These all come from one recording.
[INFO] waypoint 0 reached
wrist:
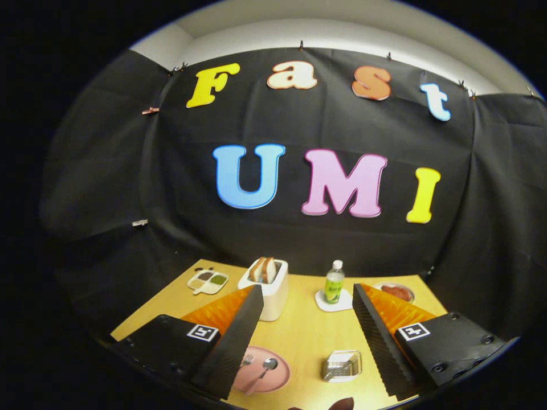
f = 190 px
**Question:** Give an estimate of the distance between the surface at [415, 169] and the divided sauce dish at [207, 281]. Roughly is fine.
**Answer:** They're about 1095 millimetres apart.

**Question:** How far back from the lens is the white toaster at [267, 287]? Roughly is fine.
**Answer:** The white toaster at [267, 287] sits about 497 millimetres away.

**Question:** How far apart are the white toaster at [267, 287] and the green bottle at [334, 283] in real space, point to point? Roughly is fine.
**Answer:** approx 223 millimetres

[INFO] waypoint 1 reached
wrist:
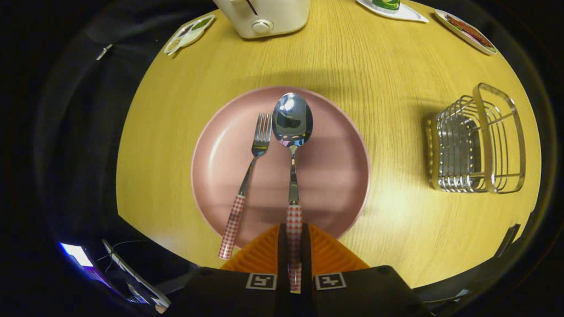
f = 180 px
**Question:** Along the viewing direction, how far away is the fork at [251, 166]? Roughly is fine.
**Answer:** Maybe 214 millimetres.

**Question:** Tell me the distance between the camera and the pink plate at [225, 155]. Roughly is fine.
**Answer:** Estimated at 229 millimetres.

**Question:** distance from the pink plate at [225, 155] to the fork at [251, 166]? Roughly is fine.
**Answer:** Looks like 42 millimetres.

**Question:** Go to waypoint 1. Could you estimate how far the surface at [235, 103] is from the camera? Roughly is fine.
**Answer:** The depth is 220 millimetres.

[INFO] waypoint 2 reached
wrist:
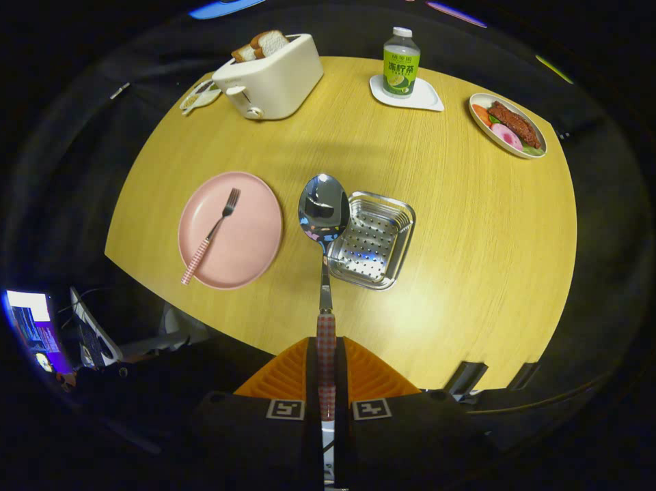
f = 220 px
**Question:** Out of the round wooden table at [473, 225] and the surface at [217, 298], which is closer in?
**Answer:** The nearer one is the round wooden table at [473, 225].

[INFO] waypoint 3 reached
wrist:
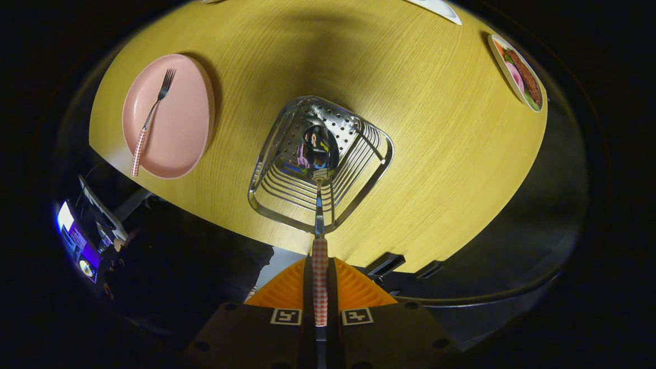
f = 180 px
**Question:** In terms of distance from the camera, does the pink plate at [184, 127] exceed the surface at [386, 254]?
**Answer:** no

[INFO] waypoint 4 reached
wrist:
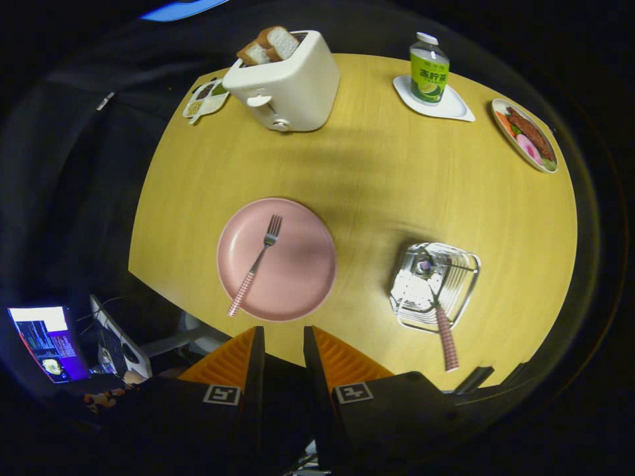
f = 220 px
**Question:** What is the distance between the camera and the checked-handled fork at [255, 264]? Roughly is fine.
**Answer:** Around 345 millimetres.

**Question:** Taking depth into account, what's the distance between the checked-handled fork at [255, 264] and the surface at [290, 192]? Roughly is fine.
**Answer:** Somewhere around 151 millimetres.

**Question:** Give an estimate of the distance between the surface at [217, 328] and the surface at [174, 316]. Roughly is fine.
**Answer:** About 980 millimetres apart.

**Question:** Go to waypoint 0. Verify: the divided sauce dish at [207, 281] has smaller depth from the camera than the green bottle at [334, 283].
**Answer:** no

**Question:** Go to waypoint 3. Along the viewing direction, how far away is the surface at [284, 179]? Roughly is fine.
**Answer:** The surface at [284, 179] sits about 234 millimetres away.

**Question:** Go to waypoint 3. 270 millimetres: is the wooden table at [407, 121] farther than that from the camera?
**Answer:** no

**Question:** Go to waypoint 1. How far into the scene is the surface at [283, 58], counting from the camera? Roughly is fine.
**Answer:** 239 millimetres from the camera.

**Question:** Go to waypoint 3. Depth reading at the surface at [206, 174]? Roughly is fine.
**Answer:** Looks like 232 millimetres.

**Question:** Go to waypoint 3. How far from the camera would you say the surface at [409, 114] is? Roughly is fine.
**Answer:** Roughly 184 millimetres.

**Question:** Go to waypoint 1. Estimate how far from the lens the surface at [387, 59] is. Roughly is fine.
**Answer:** 188 millimetres.

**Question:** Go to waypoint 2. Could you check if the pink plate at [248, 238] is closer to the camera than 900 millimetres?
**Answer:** yes

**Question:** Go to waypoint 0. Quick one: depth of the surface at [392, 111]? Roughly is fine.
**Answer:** 612 millimetres from the camera.

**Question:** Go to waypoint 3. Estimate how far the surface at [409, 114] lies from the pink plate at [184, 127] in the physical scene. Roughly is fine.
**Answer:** My estimate is 288 millimetres.

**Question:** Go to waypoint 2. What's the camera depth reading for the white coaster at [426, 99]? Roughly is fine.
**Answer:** I'd say 318 millimetres.

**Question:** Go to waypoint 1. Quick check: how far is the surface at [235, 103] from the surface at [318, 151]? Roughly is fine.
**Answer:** Around 128 millimetres.

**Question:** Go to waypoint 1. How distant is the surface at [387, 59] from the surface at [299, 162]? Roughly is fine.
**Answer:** About 214 millimetres apart.

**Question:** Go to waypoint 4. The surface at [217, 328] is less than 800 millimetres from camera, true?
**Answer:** yes

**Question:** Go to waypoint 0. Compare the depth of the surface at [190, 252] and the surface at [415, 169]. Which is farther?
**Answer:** That's the surface at [190, 252].

